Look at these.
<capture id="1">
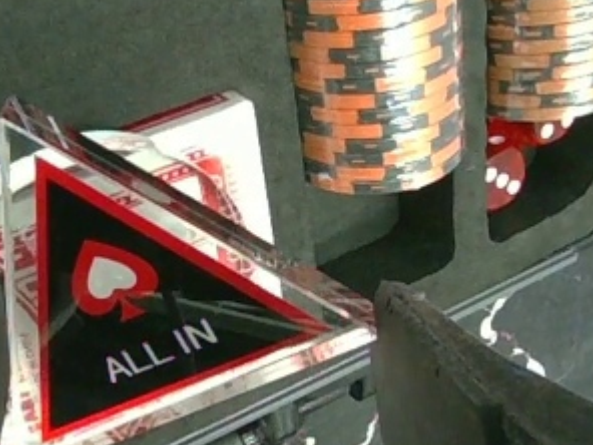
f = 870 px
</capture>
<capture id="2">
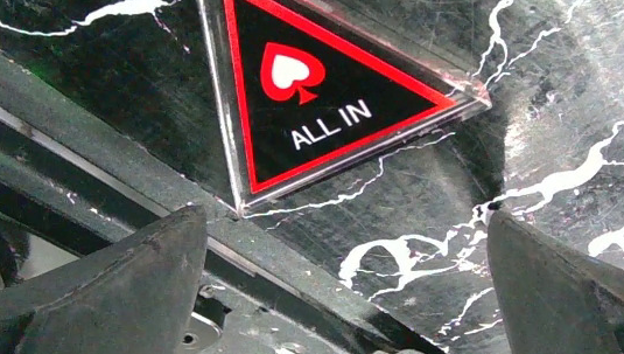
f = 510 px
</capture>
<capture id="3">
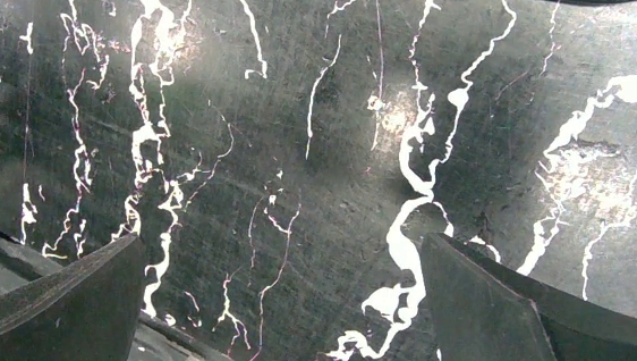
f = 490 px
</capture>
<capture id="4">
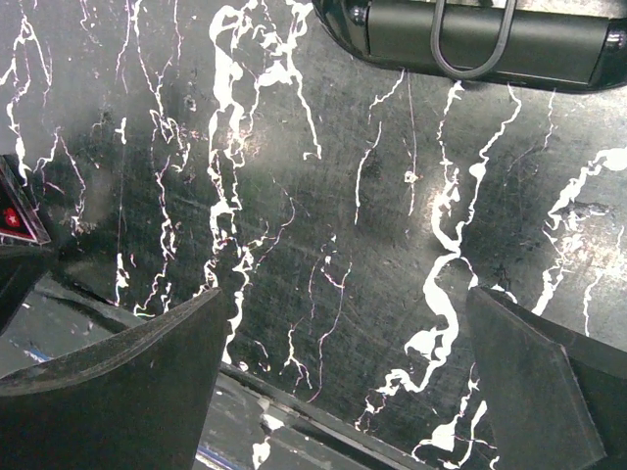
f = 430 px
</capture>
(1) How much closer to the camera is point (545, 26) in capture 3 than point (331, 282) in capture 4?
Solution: 7.0 cm
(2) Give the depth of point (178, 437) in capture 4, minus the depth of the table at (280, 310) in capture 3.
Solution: -14.1 cm
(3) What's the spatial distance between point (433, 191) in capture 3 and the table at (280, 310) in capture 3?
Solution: 10.1 cm
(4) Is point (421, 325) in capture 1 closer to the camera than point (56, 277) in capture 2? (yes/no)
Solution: no
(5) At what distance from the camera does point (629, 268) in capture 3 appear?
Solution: 18.9 cm
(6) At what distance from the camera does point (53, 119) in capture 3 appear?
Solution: 25.7 cm
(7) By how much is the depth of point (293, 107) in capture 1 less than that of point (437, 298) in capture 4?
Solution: 3.5 cm
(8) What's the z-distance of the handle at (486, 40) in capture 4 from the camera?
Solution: 15.4 cm
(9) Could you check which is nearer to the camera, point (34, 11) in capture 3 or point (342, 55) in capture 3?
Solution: point (342, 55) in capture 3
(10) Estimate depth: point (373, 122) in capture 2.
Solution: 11.7 cm
